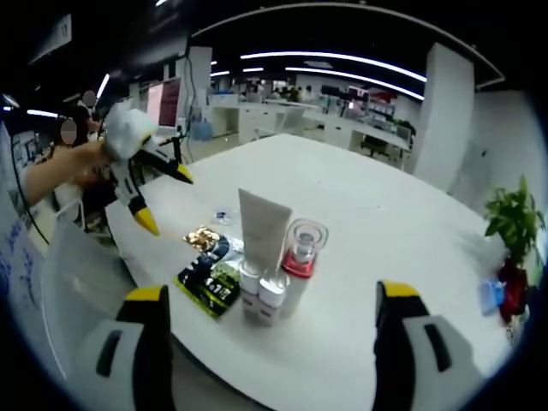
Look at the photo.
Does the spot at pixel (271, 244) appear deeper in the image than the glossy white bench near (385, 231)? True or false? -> False
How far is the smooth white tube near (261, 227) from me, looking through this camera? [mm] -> 182 millimeters
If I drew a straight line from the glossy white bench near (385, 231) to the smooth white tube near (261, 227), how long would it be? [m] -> 0.40 meters
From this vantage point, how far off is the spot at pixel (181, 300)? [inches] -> 10 inches
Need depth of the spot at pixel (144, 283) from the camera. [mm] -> 249 millimeters
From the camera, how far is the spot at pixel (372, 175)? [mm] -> 726 millimeters
